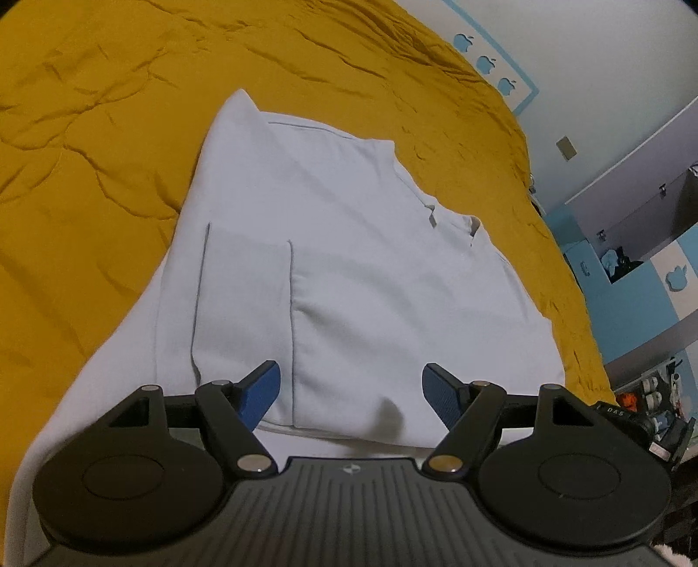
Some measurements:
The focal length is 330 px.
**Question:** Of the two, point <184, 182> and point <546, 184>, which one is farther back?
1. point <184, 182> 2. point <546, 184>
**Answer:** 2. point <546, 184>

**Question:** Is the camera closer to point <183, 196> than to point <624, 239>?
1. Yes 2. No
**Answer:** 1. Yes

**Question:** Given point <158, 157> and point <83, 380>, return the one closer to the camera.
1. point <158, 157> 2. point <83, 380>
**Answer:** 2. point <83, 380>

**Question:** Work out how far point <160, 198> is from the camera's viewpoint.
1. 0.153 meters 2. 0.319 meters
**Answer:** 1. 0.153 meters

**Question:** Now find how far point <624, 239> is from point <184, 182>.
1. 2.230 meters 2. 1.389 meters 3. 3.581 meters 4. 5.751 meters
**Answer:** 1. 2.230 meters

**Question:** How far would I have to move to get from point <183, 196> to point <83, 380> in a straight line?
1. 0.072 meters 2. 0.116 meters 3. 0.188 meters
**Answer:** 2. 0.116 meters

